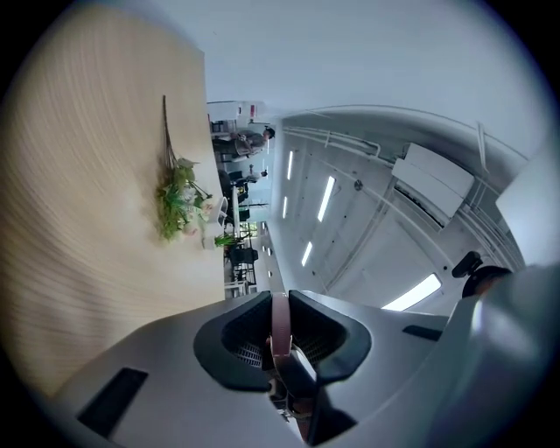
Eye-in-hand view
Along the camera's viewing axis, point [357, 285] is 299.8 centimetres out.
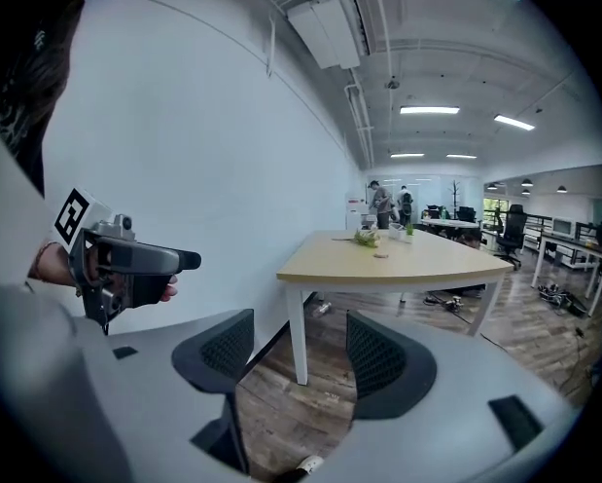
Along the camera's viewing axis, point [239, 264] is 72.3 centimetres out.
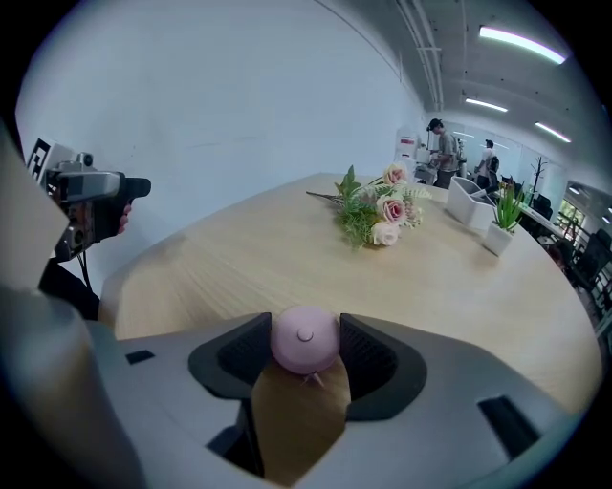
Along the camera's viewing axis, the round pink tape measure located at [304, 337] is 8.6 centimetres out.
